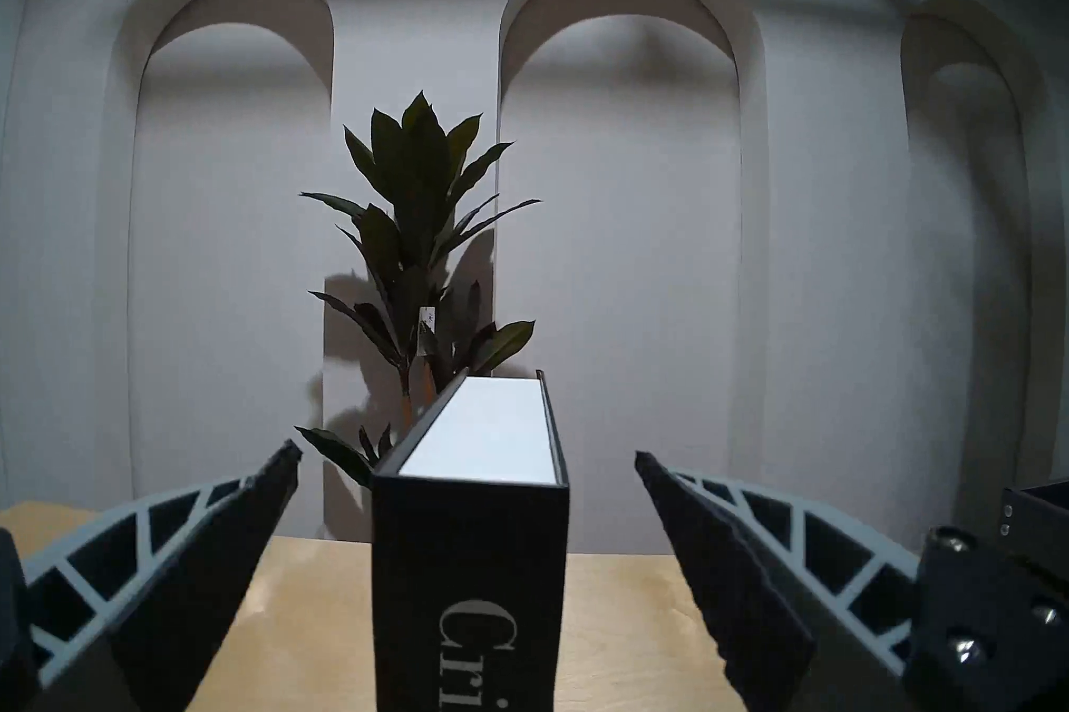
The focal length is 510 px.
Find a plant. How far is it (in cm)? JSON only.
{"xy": [413, 162], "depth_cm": 114.8}
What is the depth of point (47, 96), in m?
1.478
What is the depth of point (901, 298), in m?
1.406
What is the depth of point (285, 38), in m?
1.644
